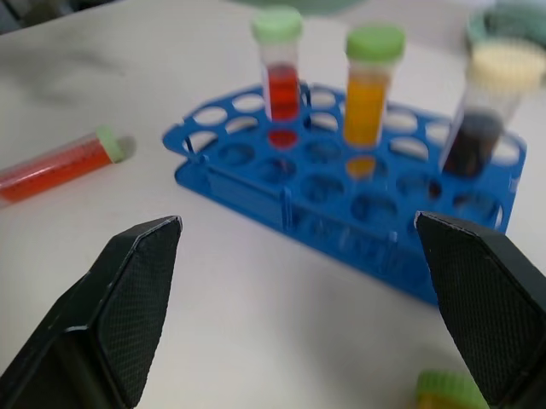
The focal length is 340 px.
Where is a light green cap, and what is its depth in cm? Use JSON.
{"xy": [279, 23], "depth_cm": 22.7}
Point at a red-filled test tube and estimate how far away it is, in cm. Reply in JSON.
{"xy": [95, 151], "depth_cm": 31.3}
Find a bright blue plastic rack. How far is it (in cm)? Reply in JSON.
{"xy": [299, 189], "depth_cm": 22.0}
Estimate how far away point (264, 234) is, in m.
0.27
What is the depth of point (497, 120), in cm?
17.8
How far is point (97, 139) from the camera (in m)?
0.32
